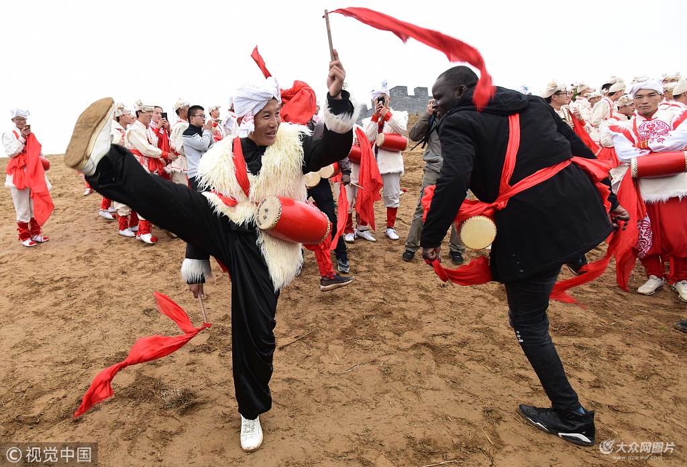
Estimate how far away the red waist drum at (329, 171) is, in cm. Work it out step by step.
Endpoints: (320, 175), (340, 167)
Physical size ~ 24.6 cm
Size in pixels = sqrt((340 - 320)**2 + (175 - 167)**2) = 22 px
Focal length ~ 410 px
Depth = focal length * physical size / size in pixels = 410 * 24.6 / 22 = 458.5 cm
